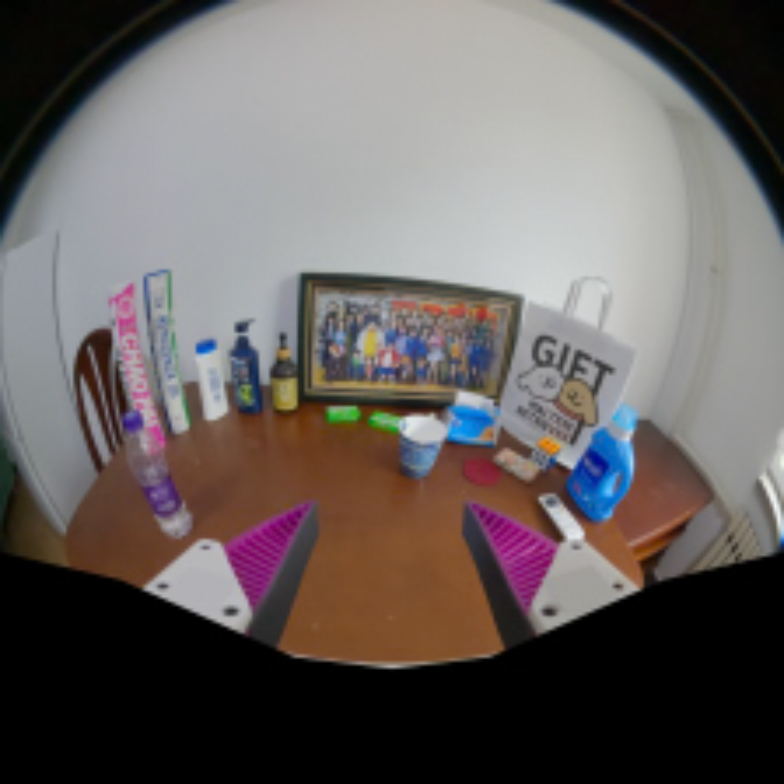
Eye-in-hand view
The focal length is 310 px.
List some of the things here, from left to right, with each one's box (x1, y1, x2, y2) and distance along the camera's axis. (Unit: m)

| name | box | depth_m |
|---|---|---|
| purple plastic water bottle | [122, 410, 192, 539] | 0.309 |
| dark blue pump bottle | [231, 318, 262, 413] | 0.655 |
| brown glass bottle | [270, 332, 298, 413] | 0.703 |
| framed group photo | [298, 273, 522, 406] | 0.787 |
| small green box | [326, 406, 360, 424] | 0.749 |
| small green box | [368, 413, 402, 430] | 0.743 |
| blue patterned paper cup | [399, 416, 448, 480] | 0.618 |
| blue tissue pack | [448, 406, 500, 448] | 0.714 |
| white gift bag | [500, 276, 637, 469] | 0.622 |
| white remote control | [539, 494, 584, 542] | 0.474 |
| blue detergent bottle | [567, 402, 637, 522] | 0.486 |

